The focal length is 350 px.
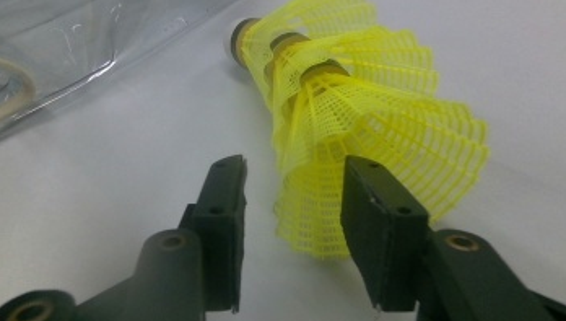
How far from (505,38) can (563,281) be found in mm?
129

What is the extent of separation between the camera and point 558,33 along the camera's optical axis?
0.188 m

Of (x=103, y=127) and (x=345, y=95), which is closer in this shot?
(x=345, y=95)

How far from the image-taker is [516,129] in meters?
0.154

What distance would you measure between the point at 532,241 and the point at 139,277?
5.04 inches

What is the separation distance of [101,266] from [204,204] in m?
0.085

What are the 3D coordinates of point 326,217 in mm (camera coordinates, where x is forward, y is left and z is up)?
(119, -14, -19)

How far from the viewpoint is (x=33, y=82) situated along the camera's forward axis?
18.6 cm

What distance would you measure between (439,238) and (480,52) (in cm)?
15.2

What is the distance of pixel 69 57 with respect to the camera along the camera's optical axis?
0.228 metres

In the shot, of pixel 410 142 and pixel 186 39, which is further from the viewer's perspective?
pixel 186 39

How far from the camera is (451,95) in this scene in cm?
17.0

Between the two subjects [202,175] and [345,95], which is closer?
[345,95]

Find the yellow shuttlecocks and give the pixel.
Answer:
(358, 121)

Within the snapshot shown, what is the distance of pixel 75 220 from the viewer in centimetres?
14.9

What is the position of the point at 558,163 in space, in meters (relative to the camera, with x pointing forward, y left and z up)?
(0.142, -0.106, -0.001)

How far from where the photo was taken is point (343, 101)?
10.2 cm

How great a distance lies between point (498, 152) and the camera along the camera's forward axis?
0.148 meters
